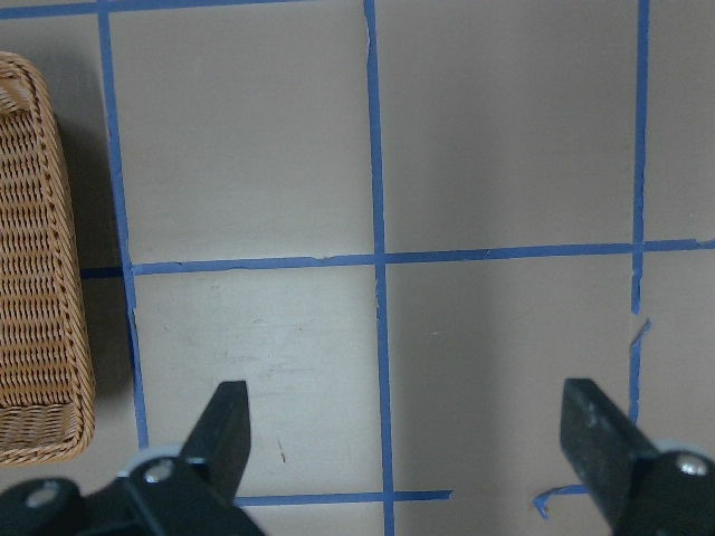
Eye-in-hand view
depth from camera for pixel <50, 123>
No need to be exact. 42 centimeters
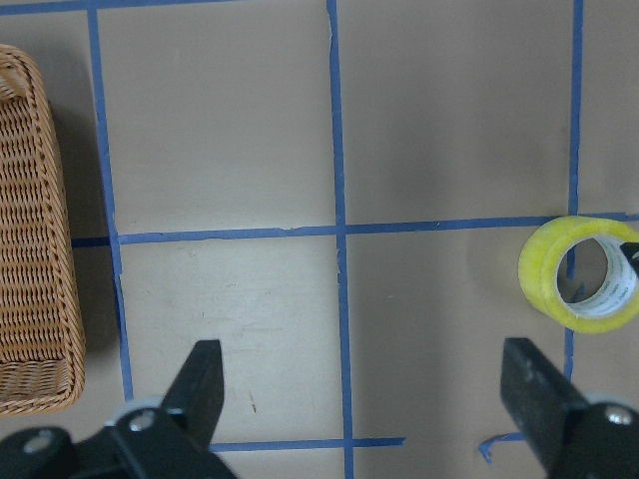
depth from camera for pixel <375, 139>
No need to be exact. 47 centimeters
